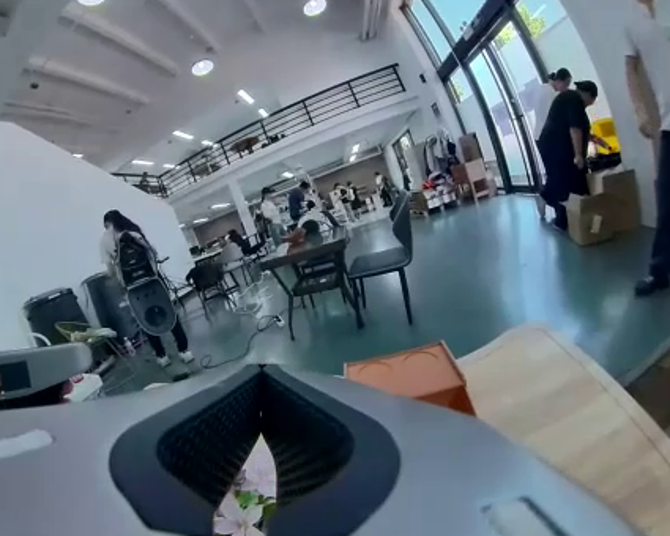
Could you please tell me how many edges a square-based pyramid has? Eight edges
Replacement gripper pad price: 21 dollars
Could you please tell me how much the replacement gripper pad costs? The replacement gripper pad costs 21 dollars.
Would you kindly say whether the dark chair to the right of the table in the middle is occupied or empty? It is empty.
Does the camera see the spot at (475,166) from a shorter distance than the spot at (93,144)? Yes.
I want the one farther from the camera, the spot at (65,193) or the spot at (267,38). The spot at (267,38).
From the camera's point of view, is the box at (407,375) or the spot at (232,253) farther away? The spot at (232,253).
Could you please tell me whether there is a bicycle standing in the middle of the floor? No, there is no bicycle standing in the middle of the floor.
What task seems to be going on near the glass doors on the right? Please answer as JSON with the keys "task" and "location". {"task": "people appear to be handling cardboard boxes", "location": "near the glass doors"}
